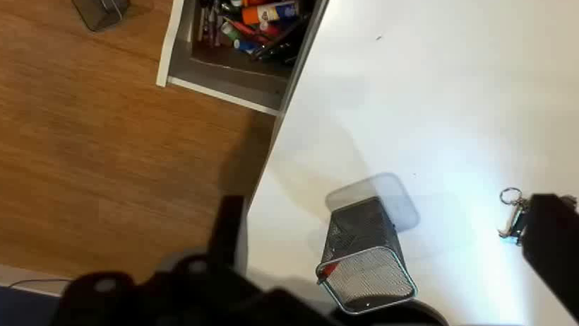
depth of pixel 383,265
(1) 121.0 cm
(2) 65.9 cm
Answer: (2)
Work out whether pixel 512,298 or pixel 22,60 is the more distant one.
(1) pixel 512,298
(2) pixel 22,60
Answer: (2)
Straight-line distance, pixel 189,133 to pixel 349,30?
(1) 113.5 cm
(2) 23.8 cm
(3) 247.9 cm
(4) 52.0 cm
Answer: (1)
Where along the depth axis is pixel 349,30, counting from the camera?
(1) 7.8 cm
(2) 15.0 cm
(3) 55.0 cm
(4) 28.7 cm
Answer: (3)
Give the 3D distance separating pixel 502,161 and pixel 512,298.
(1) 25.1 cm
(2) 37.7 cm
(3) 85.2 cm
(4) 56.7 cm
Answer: (1)
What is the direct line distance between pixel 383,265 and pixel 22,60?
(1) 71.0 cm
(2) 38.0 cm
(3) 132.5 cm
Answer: (3)
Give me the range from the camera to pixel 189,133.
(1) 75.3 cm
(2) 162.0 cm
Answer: (2)
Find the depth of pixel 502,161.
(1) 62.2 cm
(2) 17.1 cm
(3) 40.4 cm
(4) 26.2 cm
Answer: (1)
